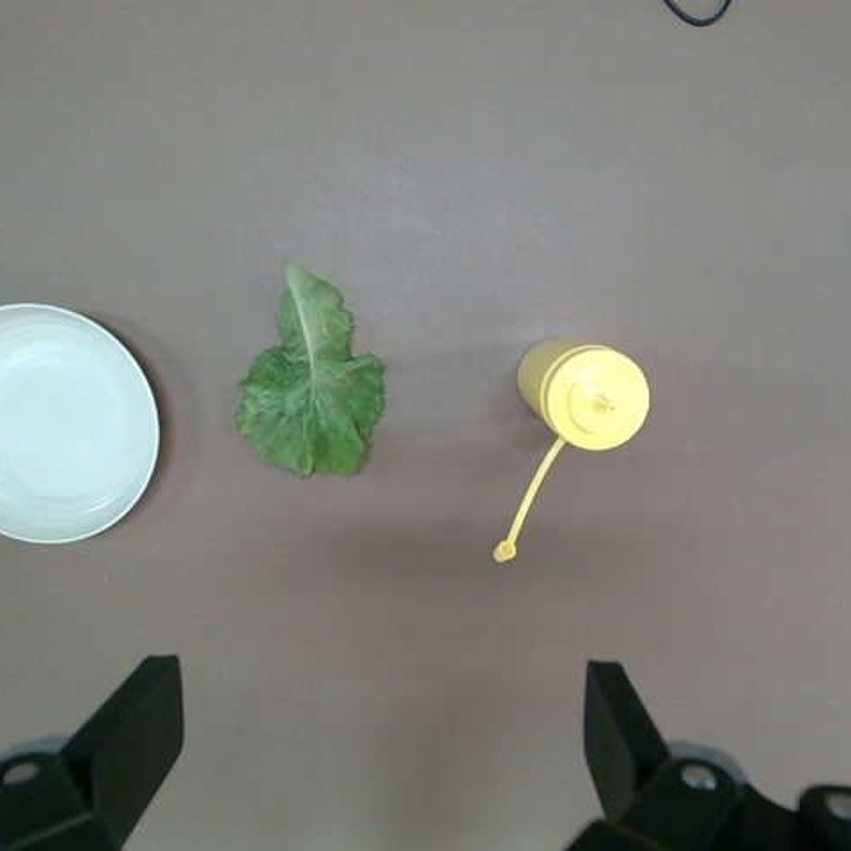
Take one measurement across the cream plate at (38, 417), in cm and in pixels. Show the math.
Real size ≈ 19.7 cm
Edges: (39, 305), (39, 541)
Size in the image = 541 − 305 = 236 px
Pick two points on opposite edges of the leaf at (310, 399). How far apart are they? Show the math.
Real size ≈ 14.1 cm
Edges: (285, 468), (344, 308)
Size in the image = √((344 − 285)² + (468 − 308)²) = 171 px
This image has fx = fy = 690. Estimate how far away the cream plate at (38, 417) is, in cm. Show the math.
Distance = focal length × real size / size in the image = 690 × 19.7 / 236 = 57.6 cm
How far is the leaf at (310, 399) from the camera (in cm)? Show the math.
Distance = focal length × real size / size in the image = 690 × 14.1 / 171 = 56.9 cm
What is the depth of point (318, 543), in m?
0.60
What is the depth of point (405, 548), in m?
0.60
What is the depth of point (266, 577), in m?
0.60
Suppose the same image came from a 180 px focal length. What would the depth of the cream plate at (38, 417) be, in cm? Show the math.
Distance = focal length × real size / size in the image = 180 × 19.7 / 236 = 15.0 cm
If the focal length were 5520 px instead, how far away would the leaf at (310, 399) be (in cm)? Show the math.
Distance = focal length × real size / size in the image = 5520 × 14.1 / 171 = 455.2 cm
